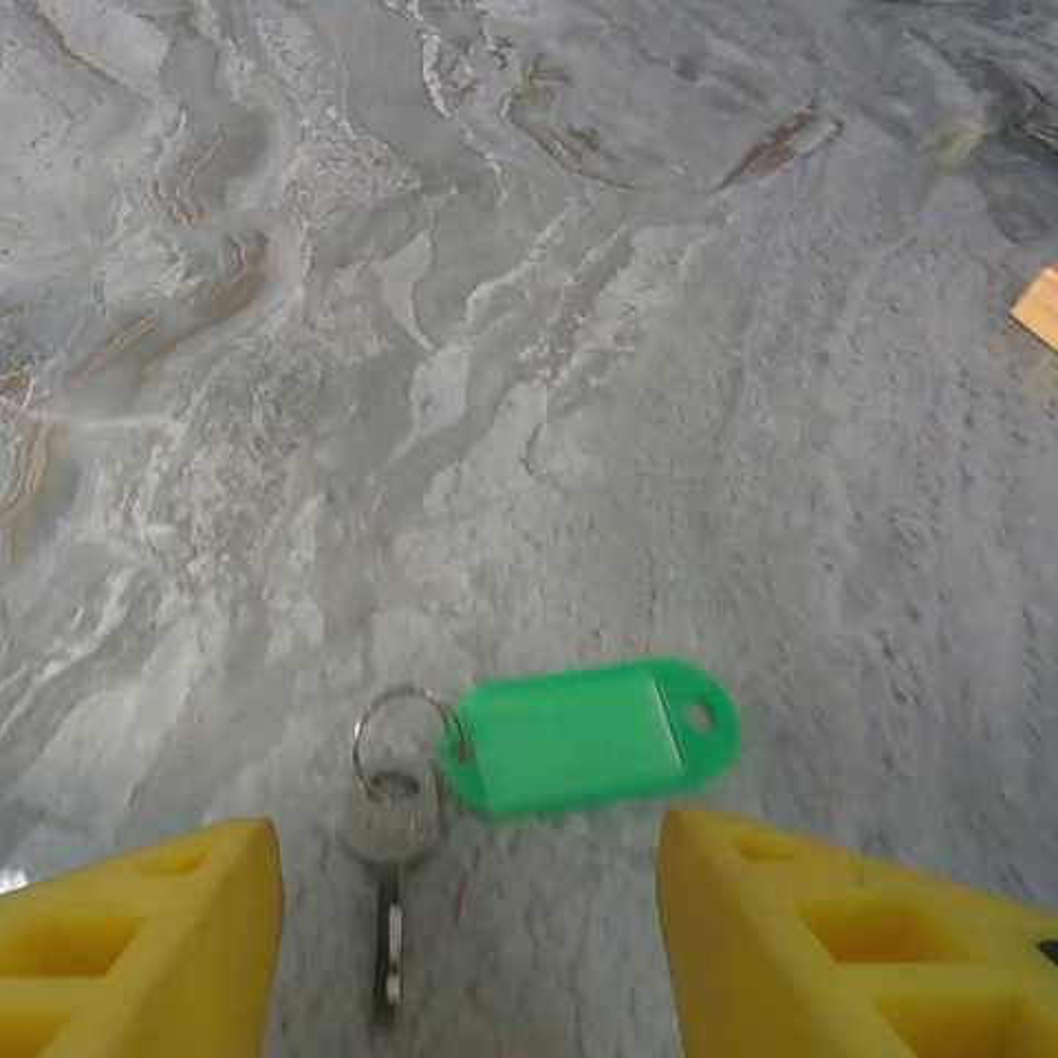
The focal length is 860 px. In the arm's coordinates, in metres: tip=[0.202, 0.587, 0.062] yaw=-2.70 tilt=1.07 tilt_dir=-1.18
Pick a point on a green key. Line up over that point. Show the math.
Green key: at (525, 750)
Going straight down, the gripper lands at: (450, 925)
Gap right in the image ≈ 0.012 m
Gap up in the image ≈ 0.024 m
Image right, in the arm's axes = (cos(yaw), sin(yaw)) = (cos(-2.70), sin(-2.70)) = (-0.904, -0.427)
Image up, in the arm's axes = (-sin(yaw), cos(yaw)) = (0.427, -0.904)
Move = gap right × image right + gap up × image up = 0.012 × (-0.904, -0.427) + 0.024 × (0.427, -0.904) = (-0.001, -0.027) m
New position = tip + move = (0.202, 0.587) + (-0.001, -0.027) = (0.201, 0.560) m
Length of the move = √((-0.001)² + (-0.027)²) = 0.027 m
Lined up to begin with (within 0.02 m)? 0.027 ≥ 0.02, so no
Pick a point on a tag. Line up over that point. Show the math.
Tag: at (609, 732)
Going straight down, the gripper lands at: (450, 925)
Gap right in the image ≈ 0.025 m
Gap up in the image ≈ 0.027 m
Image right, in the arm's axes = (cos(yaw), sin(yaw)) = (cos(-2.70), sin(-2.70)) = (-0.904, -0.427)
Image up, in the arm's axes = (-sin(yaw), cos(yaw)) = (0.427, -0.904)
Move = gap right × image right + gap up × image up = 0.025 × (-0.904, -0.427) + 0.027 × (0.427, -0.904) = (-0.011, -0.035) m
New position = tip + move = (0.202, 0.587) + (-0.011, -0.035) = (0.191, 0.552) m
Length of the move = √((-0.011)² + (-0.035)²) = 0.037 m
Lined up to begin with (within 0.02 m)? 0.037 ≥ 0.02, so no
